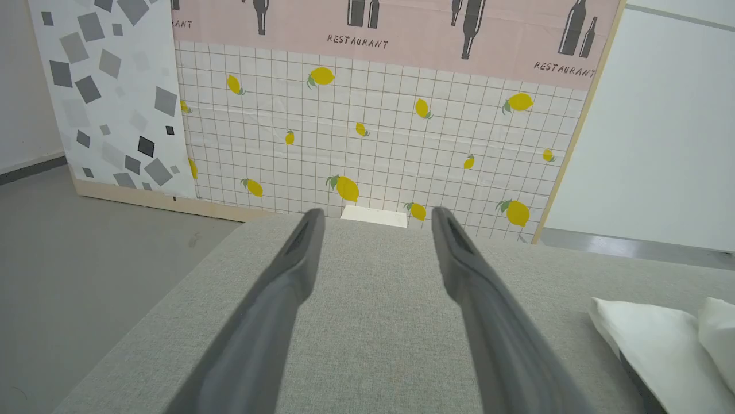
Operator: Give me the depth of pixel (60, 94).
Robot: 97.0 cm.
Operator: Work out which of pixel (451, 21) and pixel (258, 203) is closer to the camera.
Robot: Pixel (451, 21).
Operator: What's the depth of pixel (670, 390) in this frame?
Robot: 21.3 cm.
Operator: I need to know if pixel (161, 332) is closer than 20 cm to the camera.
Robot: No.
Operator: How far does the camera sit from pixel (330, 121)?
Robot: 91.9 cm.
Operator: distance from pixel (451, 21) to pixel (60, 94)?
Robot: 136.8 cm.
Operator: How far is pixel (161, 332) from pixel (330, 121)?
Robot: 75.9 cm.
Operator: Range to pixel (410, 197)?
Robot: 99.5 cm.
